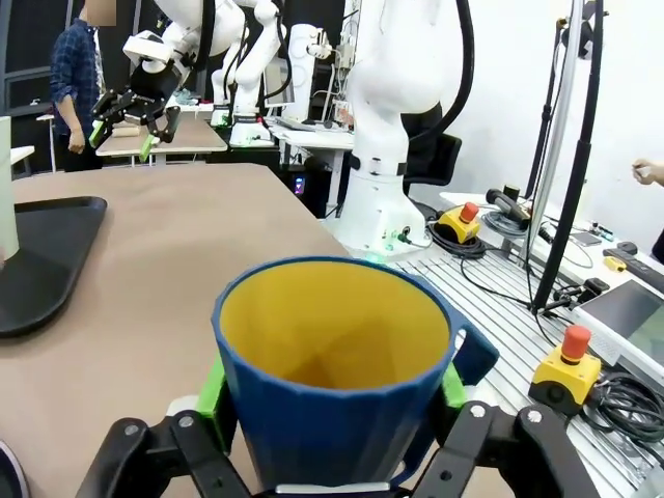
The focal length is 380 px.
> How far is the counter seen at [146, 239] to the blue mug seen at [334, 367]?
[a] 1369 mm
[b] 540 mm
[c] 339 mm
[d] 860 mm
c
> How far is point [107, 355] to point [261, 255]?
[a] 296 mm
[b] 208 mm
b
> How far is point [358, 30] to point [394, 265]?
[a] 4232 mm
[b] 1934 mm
a
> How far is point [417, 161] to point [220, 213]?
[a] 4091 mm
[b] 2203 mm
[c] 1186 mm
b
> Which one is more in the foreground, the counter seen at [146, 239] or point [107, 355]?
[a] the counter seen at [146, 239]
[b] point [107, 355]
b
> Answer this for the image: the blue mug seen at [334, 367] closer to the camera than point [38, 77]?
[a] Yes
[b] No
a
